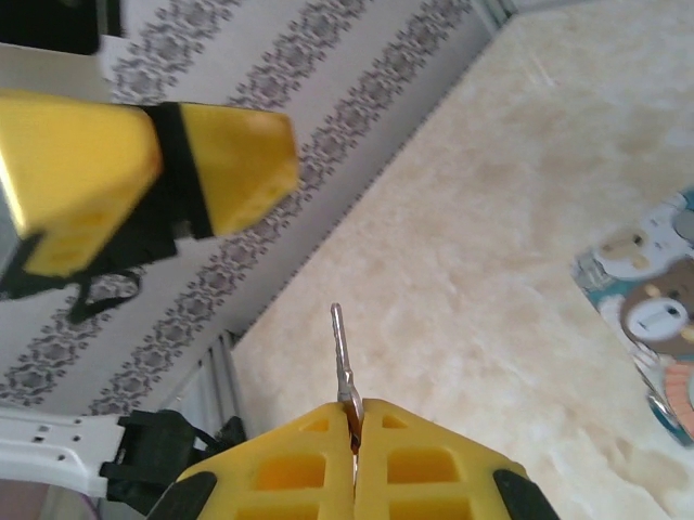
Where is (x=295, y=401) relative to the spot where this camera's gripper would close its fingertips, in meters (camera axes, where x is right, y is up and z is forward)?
(-0.063, -0.129, 0.418)

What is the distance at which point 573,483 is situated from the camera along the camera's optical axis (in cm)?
26.8

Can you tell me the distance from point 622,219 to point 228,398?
1.772 ft

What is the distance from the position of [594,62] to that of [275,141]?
0.480 m

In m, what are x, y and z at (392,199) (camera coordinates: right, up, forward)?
(0.065, 0.093, 0.616)

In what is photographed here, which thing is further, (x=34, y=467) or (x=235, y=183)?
(x=34, y=467)

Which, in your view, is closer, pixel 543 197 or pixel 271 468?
pixel 271 468

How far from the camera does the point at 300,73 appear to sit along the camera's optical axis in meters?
0.656

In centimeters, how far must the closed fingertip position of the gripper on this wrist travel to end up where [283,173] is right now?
9.9

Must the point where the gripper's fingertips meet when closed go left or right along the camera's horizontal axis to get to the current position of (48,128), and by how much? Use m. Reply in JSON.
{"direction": "left", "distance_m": 0.071}

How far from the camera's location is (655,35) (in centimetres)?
43.4

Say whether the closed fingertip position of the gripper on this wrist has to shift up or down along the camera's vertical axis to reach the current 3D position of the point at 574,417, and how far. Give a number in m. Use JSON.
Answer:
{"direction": "down", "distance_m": 0.070}

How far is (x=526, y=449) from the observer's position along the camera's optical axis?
29.9 cm

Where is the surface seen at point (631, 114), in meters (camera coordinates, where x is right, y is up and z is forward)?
(0.269, 0.142, 0.399)

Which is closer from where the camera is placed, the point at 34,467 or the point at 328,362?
the point at 34,467

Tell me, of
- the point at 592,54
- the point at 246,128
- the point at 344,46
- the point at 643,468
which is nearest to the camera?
the point at 246,128

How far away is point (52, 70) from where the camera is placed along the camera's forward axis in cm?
16.4

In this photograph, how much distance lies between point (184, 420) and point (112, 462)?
0.252 feet

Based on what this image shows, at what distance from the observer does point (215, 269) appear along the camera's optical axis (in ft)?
2.352

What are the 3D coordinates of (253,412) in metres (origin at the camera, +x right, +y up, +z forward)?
(-0.124, -0.194, 0.560)

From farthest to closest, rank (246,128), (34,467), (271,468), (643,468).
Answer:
1. (34,467)
2. (643,468)
3. (246,128)
4. (271,468)

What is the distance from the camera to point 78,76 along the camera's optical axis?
0.567ft

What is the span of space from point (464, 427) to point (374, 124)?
0.536 metres

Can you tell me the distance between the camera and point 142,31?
56.5 centimetres

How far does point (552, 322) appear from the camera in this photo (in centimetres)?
33.9

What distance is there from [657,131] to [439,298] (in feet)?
0.797
